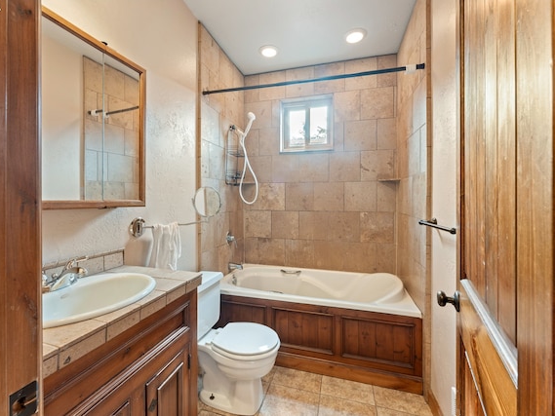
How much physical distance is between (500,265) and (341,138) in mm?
2547

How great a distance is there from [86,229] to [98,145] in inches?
16.8

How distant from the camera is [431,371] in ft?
5.77

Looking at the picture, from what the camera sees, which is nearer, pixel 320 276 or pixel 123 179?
pixel 123 179

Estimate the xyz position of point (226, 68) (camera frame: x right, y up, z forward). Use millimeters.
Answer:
(-540, 1467, 2682)

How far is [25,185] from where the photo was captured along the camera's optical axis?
0.38 metres

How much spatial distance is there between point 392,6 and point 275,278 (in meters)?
2.65

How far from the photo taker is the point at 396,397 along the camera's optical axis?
6.00 feet

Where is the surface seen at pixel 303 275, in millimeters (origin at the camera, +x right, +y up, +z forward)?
(280, -736, 2822)

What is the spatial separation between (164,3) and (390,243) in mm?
2857

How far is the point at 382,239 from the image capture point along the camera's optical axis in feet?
9.08

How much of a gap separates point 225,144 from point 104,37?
4.72 ft

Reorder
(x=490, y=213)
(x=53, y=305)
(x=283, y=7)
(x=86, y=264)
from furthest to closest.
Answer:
1. (x=283, y=7)
2. (x=86, y=264)
3. (x=53, y=305)
4. (x=490, y=213)

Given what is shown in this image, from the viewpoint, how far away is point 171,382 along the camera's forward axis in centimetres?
110

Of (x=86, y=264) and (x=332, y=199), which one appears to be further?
(x=332, y=199)

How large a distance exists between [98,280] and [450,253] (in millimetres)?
1796

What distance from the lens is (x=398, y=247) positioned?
2.66 m

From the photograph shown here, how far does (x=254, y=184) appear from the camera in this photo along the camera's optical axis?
10.2ft

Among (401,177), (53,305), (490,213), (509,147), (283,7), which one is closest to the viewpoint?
(509,147)

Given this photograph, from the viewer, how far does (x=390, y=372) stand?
194 centimetres

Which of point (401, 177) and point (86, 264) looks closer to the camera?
point (86, 264)

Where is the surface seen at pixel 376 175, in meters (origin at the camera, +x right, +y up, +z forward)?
(1.04, 0.34, 2.78)

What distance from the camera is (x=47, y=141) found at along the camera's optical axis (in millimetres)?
1053
